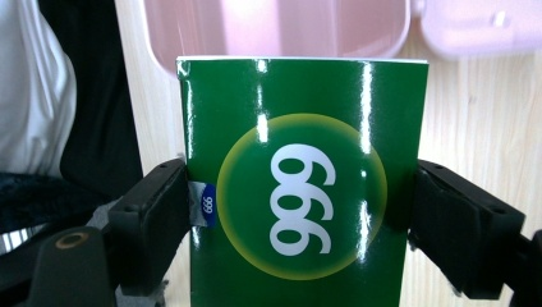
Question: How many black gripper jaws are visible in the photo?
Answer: Two black gripper jaws are visible.

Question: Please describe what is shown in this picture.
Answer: A glossy green box with a yellow-edged circle and white digits is positioned between two black gripper jaws, above a light wooden surface with pink plastic items nearby.

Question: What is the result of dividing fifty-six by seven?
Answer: Fifty-six divided by seven is eight.

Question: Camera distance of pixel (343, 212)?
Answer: 0.087 metres

